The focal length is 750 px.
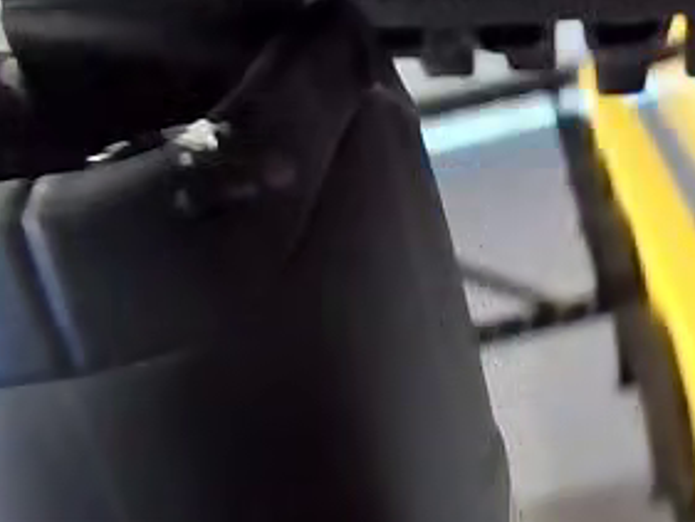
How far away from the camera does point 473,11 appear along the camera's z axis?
0.087 meters

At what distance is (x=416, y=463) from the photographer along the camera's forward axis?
0.070 m

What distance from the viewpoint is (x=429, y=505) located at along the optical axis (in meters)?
0.071

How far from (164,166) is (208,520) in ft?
0.086

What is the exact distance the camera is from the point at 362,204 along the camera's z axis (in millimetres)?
65

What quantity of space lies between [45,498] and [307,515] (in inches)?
0.73

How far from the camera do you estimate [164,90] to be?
7.0 cm

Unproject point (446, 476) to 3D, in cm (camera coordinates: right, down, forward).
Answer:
(1.0, 2.0, 7.4)

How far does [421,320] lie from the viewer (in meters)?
0.072

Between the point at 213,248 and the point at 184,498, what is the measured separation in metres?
0.018

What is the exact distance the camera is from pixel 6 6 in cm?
6.8

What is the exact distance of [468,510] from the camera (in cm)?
7.8

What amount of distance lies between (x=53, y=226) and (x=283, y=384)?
0.065 feet

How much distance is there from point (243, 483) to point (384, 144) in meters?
0.029

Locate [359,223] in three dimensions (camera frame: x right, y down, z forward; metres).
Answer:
(0.001, -0.003, 0.065)

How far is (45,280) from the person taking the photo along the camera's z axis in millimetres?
56

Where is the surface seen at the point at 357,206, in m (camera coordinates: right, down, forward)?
(0.001, -0.005, 0.065)
